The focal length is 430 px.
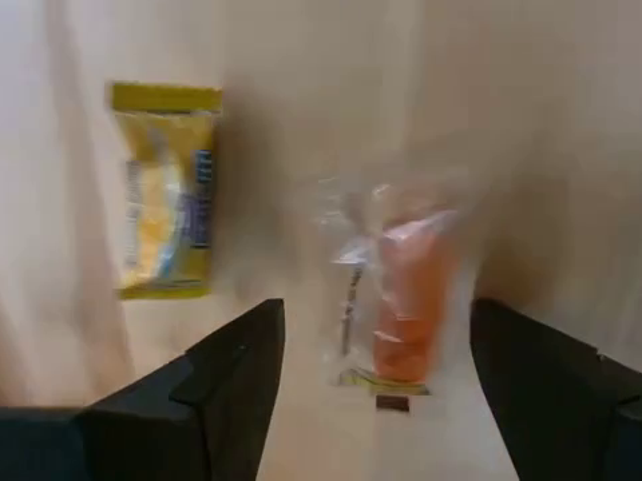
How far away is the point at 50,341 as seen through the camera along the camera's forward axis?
16.4 cm

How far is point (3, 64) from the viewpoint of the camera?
12.3 centimetres

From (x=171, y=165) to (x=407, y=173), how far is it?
0.053 metres

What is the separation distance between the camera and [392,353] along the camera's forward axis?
0.115 metres

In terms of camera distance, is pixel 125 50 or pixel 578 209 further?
pixel 125 50

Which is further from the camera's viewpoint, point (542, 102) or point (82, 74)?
point (82, 74)

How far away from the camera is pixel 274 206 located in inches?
4.36

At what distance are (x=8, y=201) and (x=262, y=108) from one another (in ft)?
0.319

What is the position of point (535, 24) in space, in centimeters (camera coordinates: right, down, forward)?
(4.0, -4.0, 7.8)

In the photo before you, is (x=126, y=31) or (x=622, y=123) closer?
(x=622, y=123)

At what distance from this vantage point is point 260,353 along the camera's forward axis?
82mm

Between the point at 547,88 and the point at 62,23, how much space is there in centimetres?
11.6

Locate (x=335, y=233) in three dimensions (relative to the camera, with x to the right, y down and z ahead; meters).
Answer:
(0.004, -0.002, 0.108)

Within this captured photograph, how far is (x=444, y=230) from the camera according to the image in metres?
0.098

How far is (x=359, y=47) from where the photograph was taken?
0.090 metres

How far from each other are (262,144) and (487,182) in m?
0.053

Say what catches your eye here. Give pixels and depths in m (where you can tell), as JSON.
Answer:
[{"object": "yellow candy", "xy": [166, 187], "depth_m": 0.102}, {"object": "clear wrapper", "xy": [405, 306]}]

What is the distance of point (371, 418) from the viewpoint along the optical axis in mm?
126
